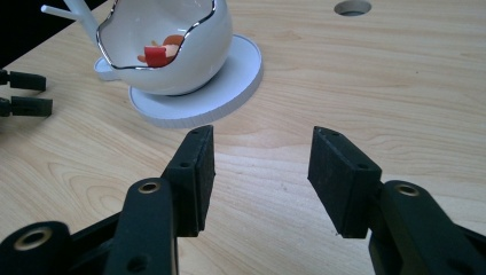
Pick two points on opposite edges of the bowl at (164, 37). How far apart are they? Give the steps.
Actual size ~ 12.9 cm
Opposite edges: (100, 47), (228, 47)
Size in the image = 228 - 100 = 128 px
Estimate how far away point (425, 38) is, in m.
0.281
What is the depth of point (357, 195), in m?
0.074
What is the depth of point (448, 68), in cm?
24.7
